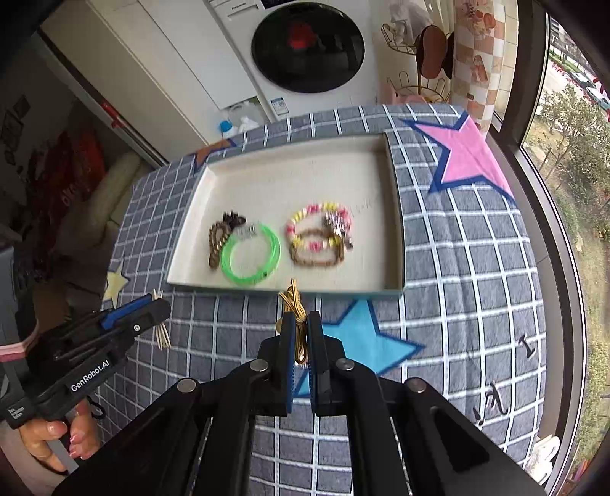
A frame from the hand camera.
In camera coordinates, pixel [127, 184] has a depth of 34.7 inches.
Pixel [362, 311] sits 8.8 inches from the camera.
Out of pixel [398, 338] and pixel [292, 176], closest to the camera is pixel [398, 338].
